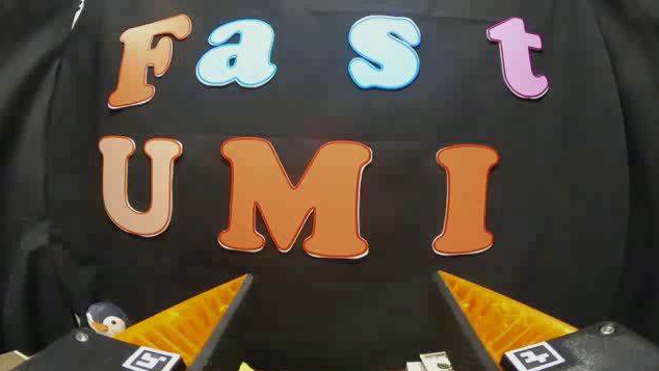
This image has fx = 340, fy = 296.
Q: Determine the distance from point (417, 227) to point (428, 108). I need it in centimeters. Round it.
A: 33 cm
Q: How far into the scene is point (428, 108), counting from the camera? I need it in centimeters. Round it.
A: 80 cm
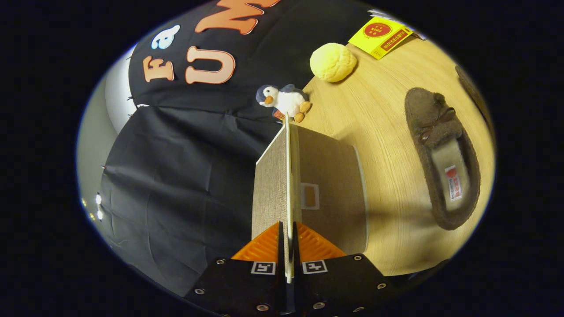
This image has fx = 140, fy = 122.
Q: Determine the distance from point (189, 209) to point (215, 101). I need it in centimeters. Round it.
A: 82 cm
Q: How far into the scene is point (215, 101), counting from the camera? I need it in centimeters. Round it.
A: 82 cm
